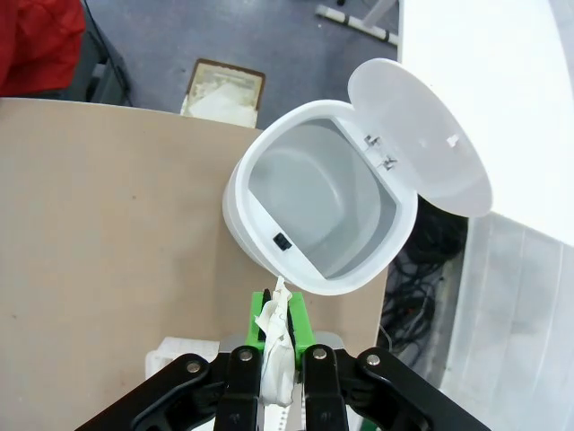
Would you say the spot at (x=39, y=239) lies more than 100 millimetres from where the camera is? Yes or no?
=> Yes
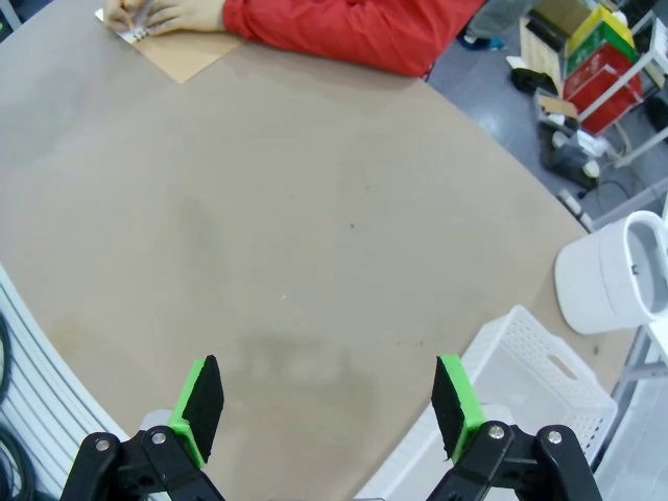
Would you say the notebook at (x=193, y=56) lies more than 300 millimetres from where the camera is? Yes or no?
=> Yes
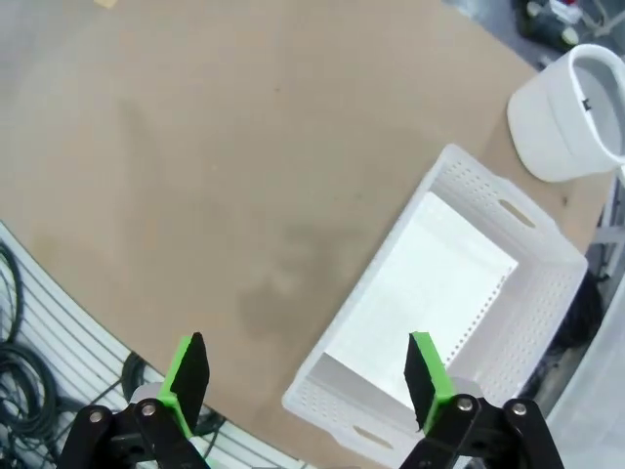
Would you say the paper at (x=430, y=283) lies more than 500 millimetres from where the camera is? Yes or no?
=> No
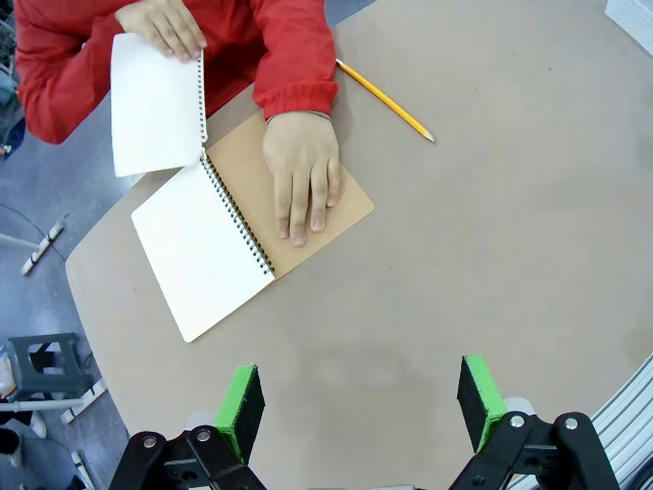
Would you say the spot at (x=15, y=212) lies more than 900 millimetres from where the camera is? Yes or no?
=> Yes
